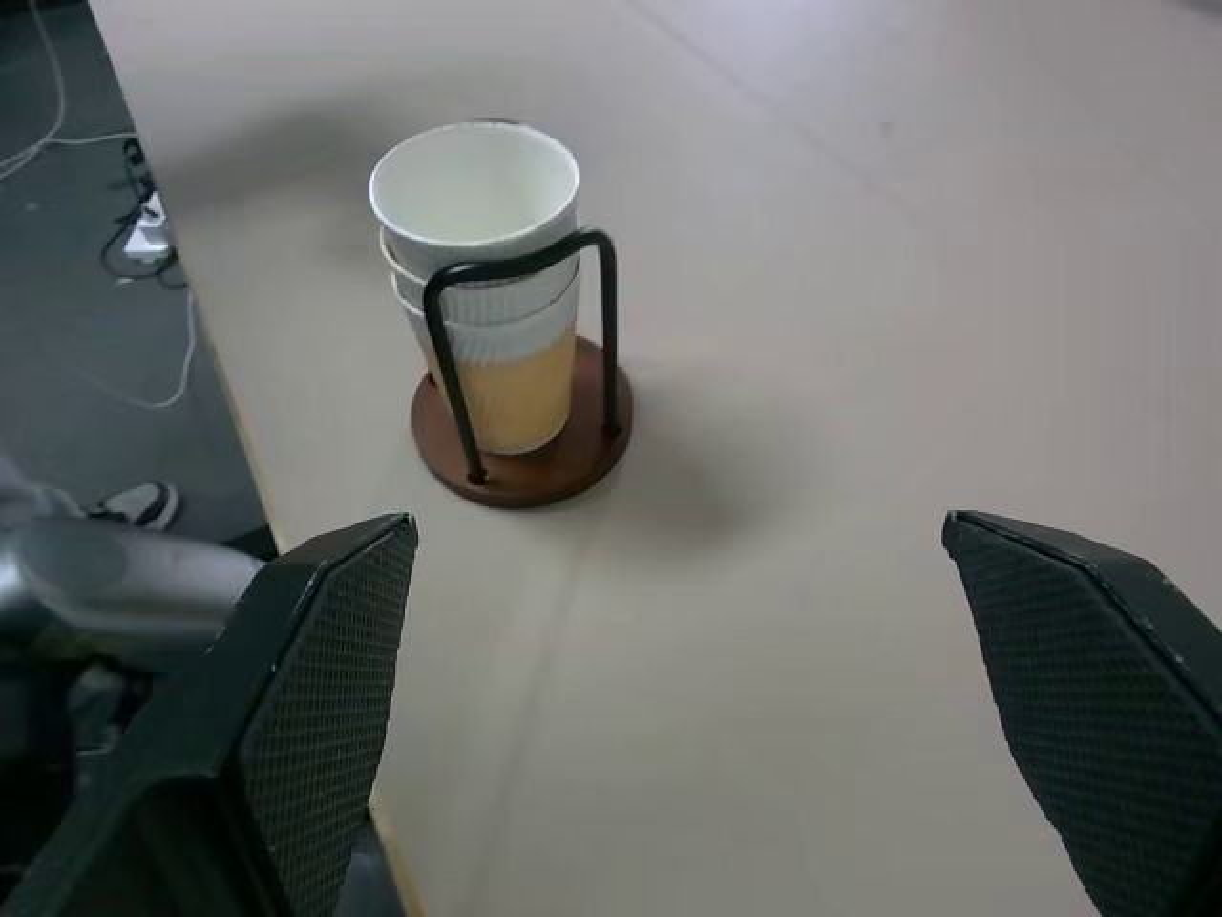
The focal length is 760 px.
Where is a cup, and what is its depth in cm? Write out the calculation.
Location: (478, 190)
Endpoints: (377, 216), (577, 167)
Size in pixels = √((577 - 377)² + (216 - 167)²) = 206 px
True size ≈ 6.7 cm
Depth = focal length × true size / size in pixels = 760 × 6.7 / 206 = 24.7 cm
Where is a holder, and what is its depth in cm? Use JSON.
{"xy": [566, 467], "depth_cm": 32.9}
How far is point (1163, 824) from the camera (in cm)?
6.4
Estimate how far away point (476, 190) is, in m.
0.261
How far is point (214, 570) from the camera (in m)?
0.494
